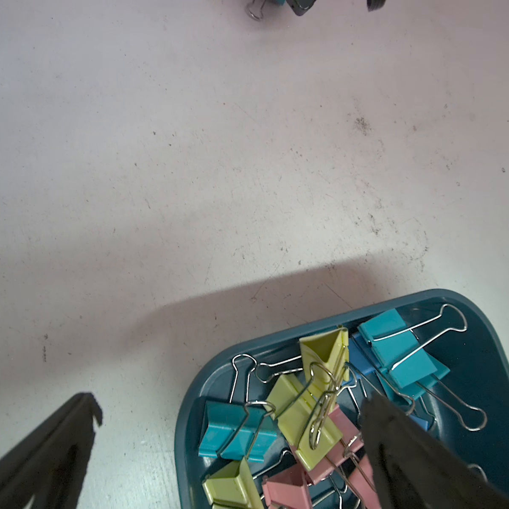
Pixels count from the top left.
<question>If this photo were flipped top-to-bottom, on which side would the tray @ x=503, y=448 appear, right or left?
[A] left
[B] right</question>
<answer>B</answer>
<question>Trimming one side off the image so that the tray @ x=503, y=448 stays in, which side goes, the right or left?
[A] left
[B] right</question>
<answer>A</answer>
